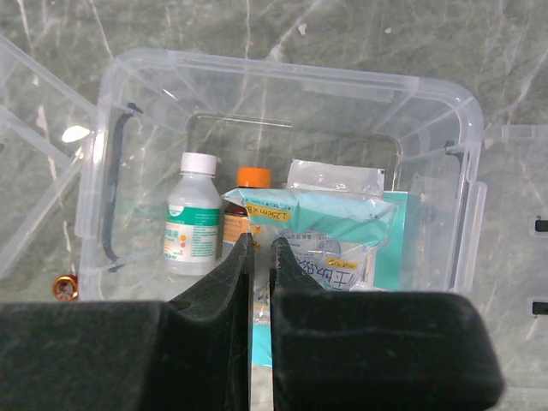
From the lens, the medicine kit at x=282, y=74 is about 7.3 inches away.
Behind the teal packet at x=338, y=218, at a greater camera distance, sits the white bottle at x=193, y=218, by 4.5 inches.
From the camera's viewpoint, the closer of the surface at x=133, y=217 and the orange-capped bottle at x=253, y=178 is the orange-capped bottle at x=253, y=178.
In this image, the depth of the surface at x=67, y=21 is roughly 12.5 inches.
A straight line from the white bottle at x=193, y=218 to the teal packet at x=338, y=218 would be 5.9 inches long.
In this image, the depth of the surface at x=23, y=173 is roughly 12.7 inches.
